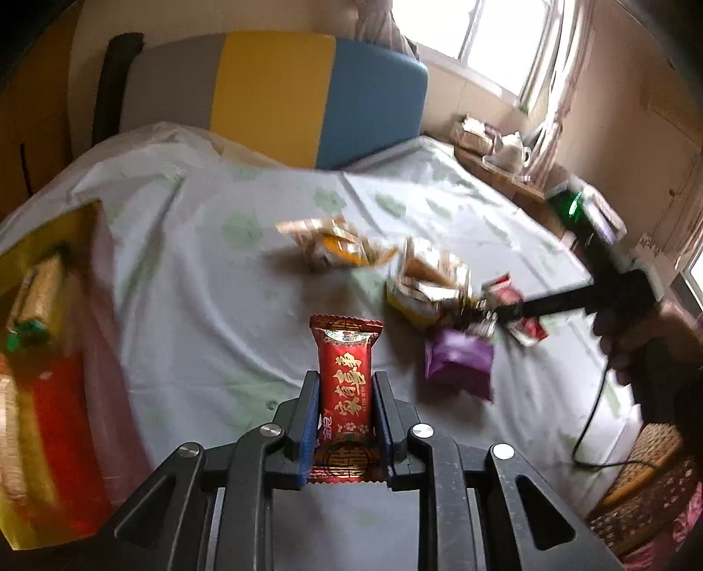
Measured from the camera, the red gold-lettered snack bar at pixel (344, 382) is 10.6 cm away.
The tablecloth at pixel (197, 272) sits 19.8 cm from the camera.
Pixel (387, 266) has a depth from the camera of 26.6 cm.
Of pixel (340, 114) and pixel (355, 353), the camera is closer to pixel (355, 353).
